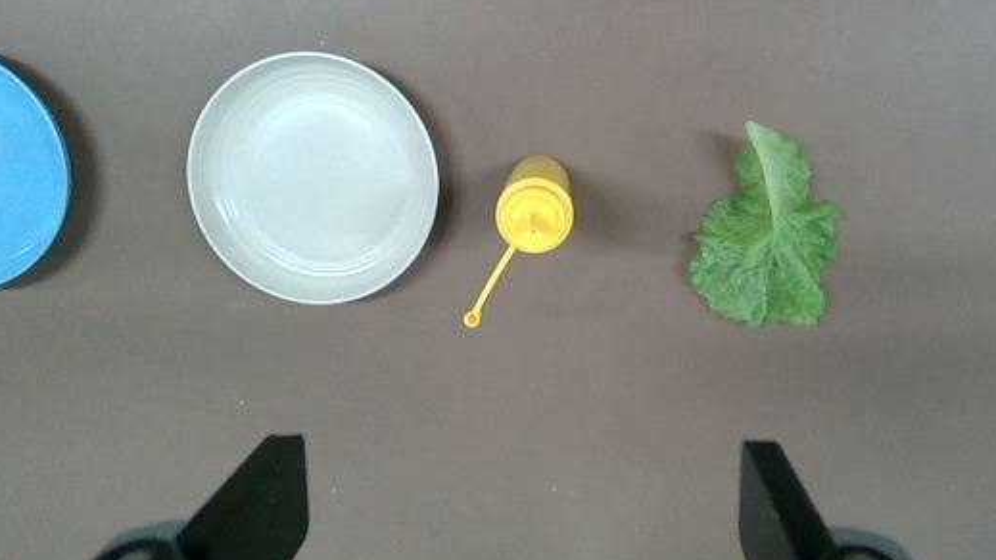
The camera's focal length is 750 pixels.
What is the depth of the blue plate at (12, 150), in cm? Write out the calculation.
Physical size ≈ 16.2 cm
Edge pixels: (15, 75), (15, 277)
Apparent size = 277 - 75 = 202 px
Distance = focal length * physical size / apparent size = 750 * 16.2 / 202 = 60.1 cm
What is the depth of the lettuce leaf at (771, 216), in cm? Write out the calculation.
Physical size ≈ 15.2 cm
Edge pixels: (748, 325), (788, 139)
Apparent size = sqrt((788 - 748)^2 + (325 - 139)^2) = 190 px
Distance = focal length * physical size / apparent size = 750 * 15.2 / 190 = 60.0 cm
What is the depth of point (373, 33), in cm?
58.3
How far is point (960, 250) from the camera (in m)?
0.596
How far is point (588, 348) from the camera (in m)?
0.616
